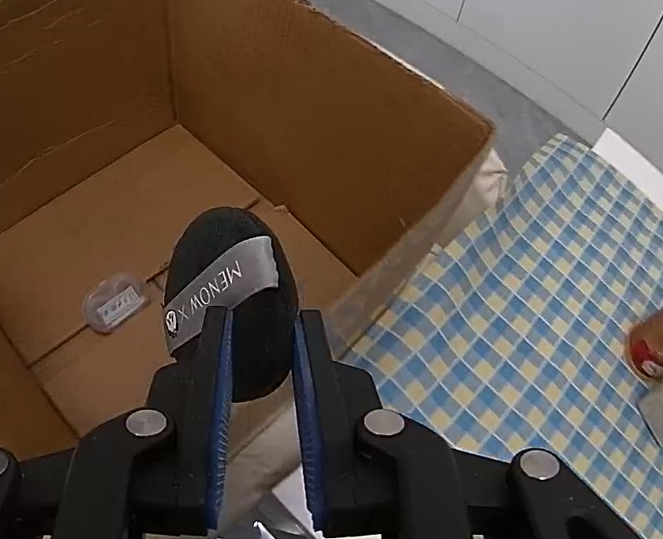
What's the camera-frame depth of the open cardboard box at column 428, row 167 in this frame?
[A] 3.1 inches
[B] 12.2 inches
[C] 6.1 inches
[B]
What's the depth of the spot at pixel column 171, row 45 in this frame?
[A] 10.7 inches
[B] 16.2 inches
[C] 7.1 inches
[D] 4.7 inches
[B]
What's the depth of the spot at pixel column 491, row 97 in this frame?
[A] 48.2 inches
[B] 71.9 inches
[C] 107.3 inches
[A]
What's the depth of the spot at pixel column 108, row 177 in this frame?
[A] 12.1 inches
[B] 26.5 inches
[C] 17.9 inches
[C]
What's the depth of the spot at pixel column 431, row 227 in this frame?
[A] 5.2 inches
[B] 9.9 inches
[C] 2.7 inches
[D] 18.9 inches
[B]
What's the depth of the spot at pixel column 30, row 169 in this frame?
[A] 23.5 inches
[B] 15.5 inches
[B]
